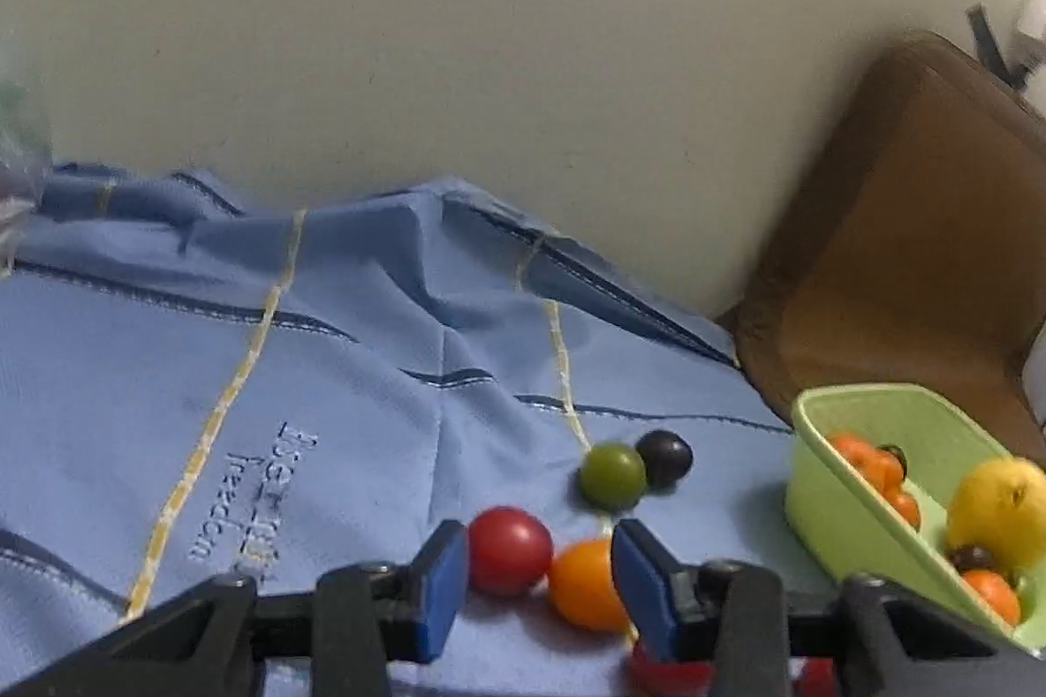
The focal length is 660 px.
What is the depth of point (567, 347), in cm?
33.6
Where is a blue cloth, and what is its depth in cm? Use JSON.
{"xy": [2, 483], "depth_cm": 15.4}
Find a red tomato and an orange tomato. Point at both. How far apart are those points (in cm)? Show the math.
Red tomato: at (512, 550), depth ≈ 19.4 cm
Orange tomato: at (998, 591), depth ≈ 22.6 cm
Offset in the image plane ≈ 20.9 cm
Depth offset = 22.6 − 19.4 = 3.2 cm
Distance = √(offset in the image plane² + depth offset²) = √(20.9² + 3.2²) = 21.1 cm
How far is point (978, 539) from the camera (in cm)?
27.2
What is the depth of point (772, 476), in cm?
31.5
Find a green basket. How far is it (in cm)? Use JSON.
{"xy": [836, 511], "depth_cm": 25.0}
